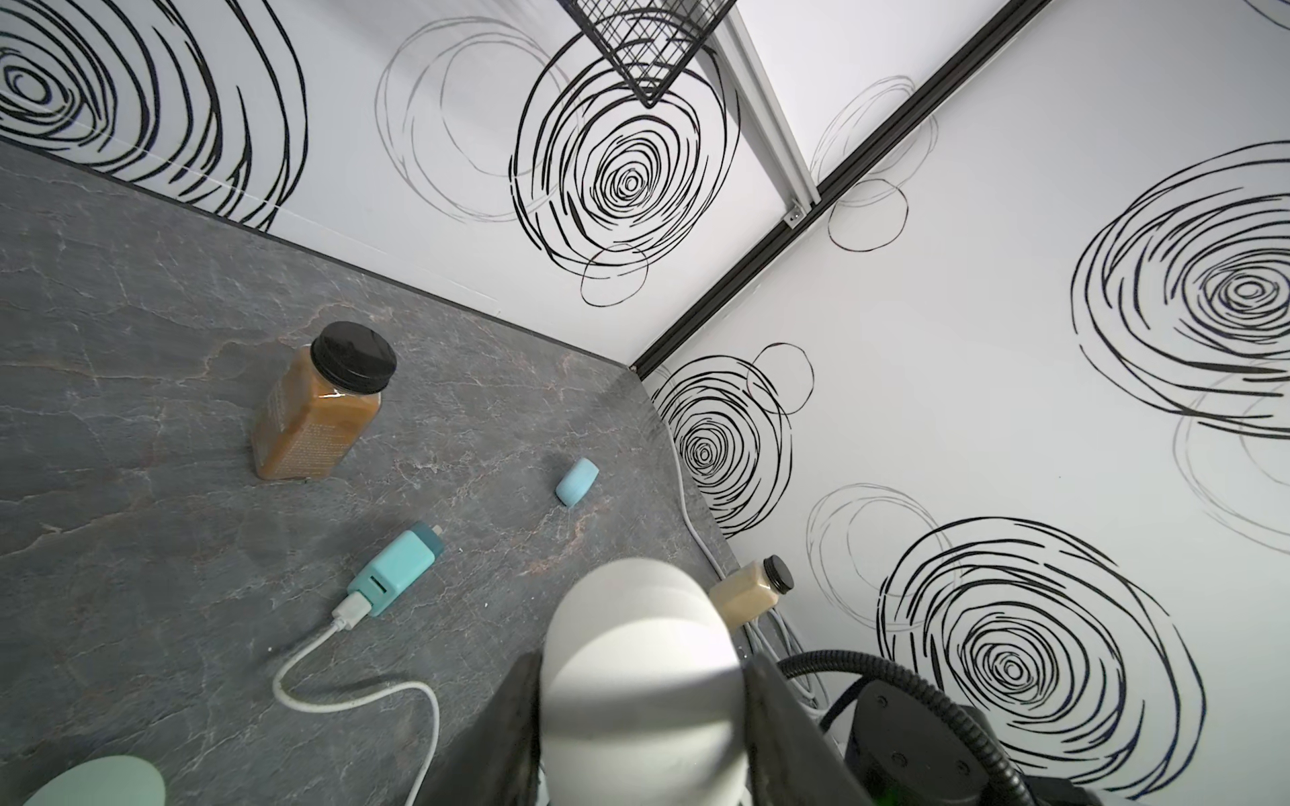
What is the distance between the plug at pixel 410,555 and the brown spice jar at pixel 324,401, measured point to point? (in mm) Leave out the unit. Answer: 101
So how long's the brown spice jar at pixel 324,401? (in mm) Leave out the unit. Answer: 110
